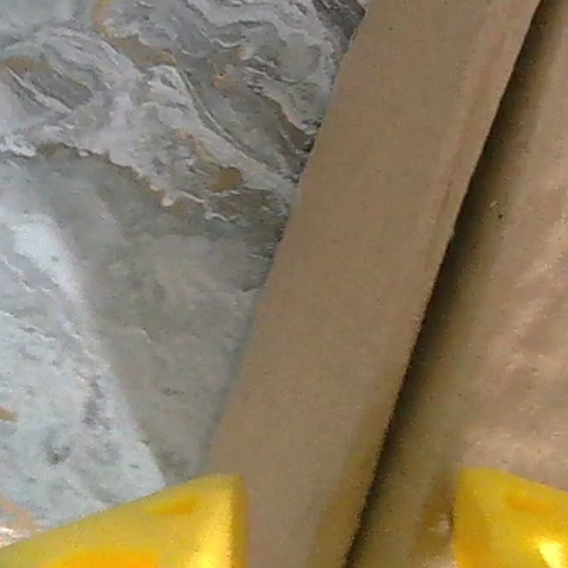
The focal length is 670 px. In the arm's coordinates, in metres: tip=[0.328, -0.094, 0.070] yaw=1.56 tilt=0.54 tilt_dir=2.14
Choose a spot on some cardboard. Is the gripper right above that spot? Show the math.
Cardboard: at (426, 63)
Where the gripper would land: (342, 504)
Offset right in the image ≈ 0.022 m
Offset up in the image ≈ 0.063 m
Image right, in the arm's axes = (cos(yaw), sin(yaw)) = (cos(1.56), sin(1.56)) = (0.011, 1.000)
Image up, in the arm's axes = (-sin(yaw), cos(yaw)) = (-1.000, 0.011)
Move = offset right × image right + offset up × image up = 0.022 × (0.011, 1.000) + 0.063 × (-1.000, 0.011) = (-0.063, 0.023) m
Target = tip + move = (0.328, -0.094) + (-0.063, 0.023) = (0.265, -0.071) m
Distance to move = √((-0.063)² + 0.023²) = 0.067 m
Lined up (within 0.02 m)? 0.067 ≥ 0.02, so no
